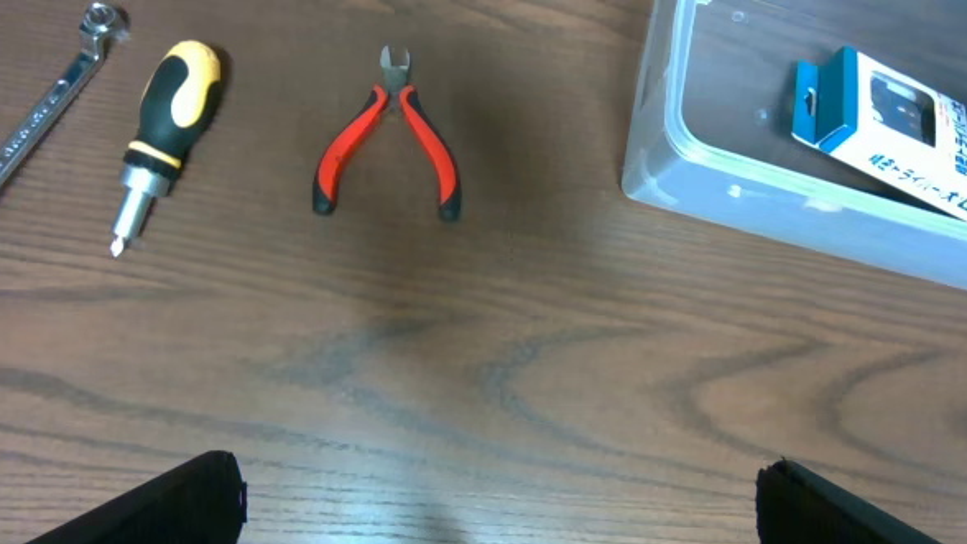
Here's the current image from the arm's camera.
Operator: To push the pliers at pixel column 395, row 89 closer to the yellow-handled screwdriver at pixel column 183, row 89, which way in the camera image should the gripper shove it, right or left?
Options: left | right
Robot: left
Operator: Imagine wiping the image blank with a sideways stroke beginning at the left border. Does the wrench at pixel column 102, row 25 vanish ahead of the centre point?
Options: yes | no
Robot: yes
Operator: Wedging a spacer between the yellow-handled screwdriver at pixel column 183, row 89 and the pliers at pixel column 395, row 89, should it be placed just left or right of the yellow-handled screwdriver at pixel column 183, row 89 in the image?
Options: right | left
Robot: right
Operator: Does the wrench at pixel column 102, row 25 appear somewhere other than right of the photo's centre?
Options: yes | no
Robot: yes
